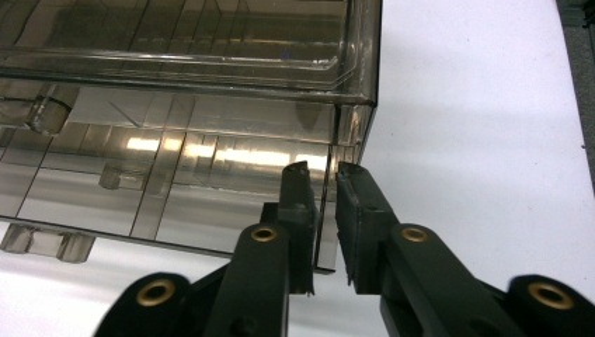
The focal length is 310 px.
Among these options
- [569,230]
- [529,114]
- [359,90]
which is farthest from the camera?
[529,114]

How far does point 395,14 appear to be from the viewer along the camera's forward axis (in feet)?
0.682

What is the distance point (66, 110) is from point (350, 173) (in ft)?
0.306

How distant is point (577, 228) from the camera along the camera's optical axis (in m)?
0.153

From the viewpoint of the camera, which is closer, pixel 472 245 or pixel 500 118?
pixel 472 245

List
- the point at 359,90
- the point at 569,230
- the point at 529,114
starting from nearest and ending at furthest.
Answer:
the point at 359,90 < the point at 569,230 < the point at 529,114

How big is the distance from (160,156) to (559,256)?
0.710 feet

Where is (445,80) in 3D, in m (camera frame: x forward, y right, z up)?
(0.188, 0.092, 0.054)

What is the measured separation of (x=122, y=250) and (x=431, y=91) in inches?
8.03

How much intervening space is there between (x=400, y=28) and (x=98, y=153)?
0.207 meters

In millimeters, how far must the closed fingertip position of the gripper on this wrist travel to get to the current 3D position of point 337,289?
70

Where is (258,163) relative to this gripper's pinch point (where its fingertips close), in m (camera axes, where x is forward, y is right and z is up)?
(0.059, -0.030, 0.009)

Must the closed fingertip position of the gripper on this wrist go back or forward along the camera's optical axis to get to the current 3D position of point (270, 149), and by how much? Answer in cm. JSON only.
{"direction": "forward", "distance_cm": 5.9}

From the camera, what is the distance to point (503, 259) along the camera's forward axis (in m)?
0.151

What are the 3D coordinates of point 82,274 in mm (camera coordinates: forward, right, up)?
(169, -120, -60)

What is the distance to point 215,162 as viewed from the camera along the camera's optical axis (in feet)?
0.572

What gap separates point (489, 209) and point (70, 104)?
18.9 centimetres

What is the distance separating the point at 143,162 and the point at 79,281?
2.92 inches

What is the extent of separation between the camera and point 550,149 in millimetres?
167

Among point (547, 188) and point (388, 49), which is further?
point (388, 49)

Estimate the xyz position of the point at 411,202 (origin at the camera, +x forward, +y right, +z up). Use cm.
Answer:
(16.5, 6.2, -1.9)

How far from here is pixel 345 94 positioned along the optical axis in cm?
6.2

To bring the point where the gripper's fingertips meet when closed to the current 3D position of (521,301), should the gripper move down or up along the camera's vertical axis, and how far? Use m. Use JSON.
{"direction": "down", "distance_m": 0.017}

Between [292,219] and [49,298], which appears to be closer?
[292,219]

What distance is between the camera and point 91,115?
8.9 cm

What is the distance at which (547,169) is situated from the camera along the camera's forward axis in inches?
6.45

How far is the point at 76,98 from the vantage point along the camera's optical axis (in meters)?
0.097
